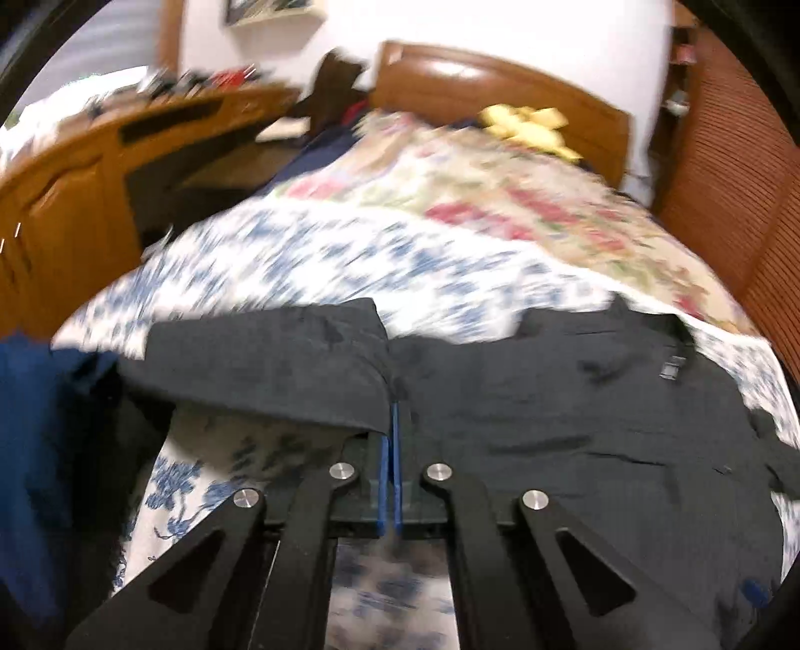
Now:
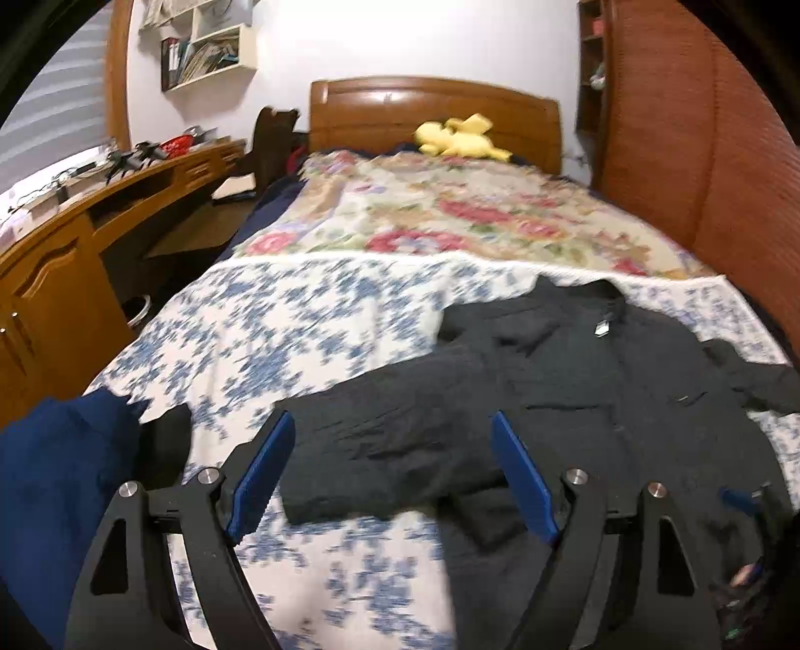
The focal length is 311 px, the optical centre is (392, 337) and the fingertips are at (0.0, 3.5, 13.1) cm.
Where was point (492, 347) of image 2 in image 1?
[572, 370]
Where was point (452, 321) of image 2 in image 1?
[531, 330]
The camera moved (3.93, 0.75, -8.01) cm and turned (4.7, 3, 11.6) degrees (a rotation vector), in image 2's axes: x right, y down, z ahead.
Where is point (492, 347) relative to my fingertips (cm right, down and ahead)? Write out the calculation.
Same point in image 1: (572, 370)
Lens distortion: too large to triangulate
Depth ≈ 30.7 cm
Right of the camera ≈ 10.3 cm
Down from the camera ≈ 1.1 cm
From the fingertips = (right, down, depth) − fingertips = (10.3, 1.1, 30.7) − (0.0, 3.5, 13.1) = (10.3, -2.4, 17.6) cm
Between the fingers? no
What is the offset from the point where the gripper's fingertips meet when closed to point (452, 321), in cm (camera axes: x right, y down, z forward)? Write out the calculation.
Same point in image 1: (531, 330)
Lens distortion: too large to triangulate
Depth ≈ 34.6 cm
Right of the camera = (x − centre x) × depth ÷ focal length = (452 − 392) × 34.6 ÷ 311 = 6.7 cm
Down from the camera = (y − centre y) × depth ÷ focal length = (321 − 337) × 34.6 ÷ 311 = -1.8 cm
From the fingertips = (right, down, depth) − fingertips = (6.7, -1.8, 34.6) − (0.0, 3.5, 13.1) = (6.7, -5.3, 21.5) cm
Between the fingers? no
